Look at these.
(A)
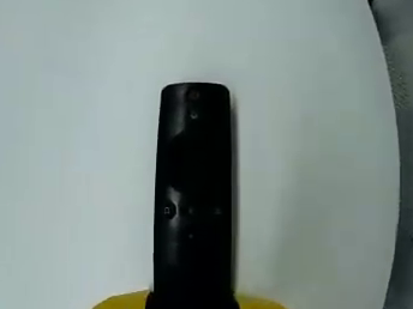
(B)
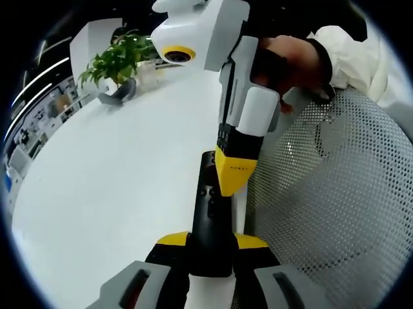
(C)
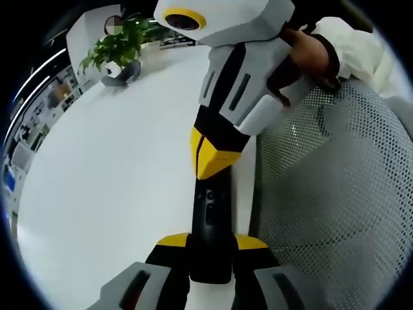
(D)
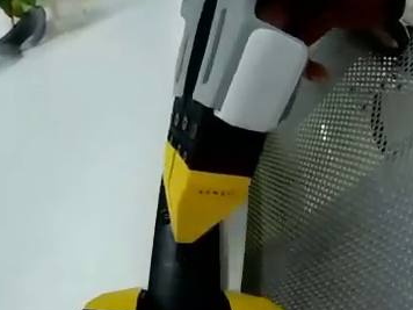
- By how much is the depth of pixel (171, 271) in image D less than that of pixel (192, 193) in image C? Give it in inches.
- 1.8 inches
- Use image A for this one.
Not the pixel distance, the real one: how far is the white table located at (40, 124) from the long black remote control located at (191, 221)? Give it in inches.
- approx. 4.8 inches
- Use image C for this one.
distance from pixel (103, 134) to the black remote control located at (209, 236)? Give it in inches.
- approx. 11.6 inches
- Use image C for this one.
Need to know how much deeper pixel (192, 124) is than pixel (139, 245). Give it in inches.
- approx. 4.0 inches
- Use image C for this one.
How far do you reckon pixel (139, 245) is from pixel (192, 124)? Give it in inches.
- approx. 7.5 inches
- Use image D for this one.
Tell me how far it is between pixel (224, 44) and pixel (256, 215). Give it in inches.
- approx. 4.8 inches
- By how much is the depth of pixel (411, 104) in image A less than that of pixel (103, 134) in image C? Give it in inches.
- 3.1 inches
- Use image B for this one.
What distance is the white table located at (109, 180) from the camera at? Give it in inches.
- approx. 6.6 inches
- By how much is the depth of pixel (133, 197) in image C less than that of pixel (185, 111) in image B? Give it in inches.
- 6.1 inches
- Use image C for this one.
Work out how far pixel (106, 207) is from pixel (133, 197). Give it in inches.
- approx. 1.9 inches
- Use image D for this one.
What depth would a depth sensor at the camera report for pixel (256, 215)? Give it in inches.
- approx. 6.4 inches
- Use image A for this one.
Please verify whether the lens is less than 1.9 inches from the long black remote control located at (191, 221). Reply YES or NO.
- NO
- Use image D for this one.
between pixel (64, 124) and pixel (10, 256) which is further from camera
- pixel (64, 124)
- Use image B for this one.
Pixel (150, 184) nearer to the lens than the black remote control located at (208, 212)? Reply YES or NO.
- NO
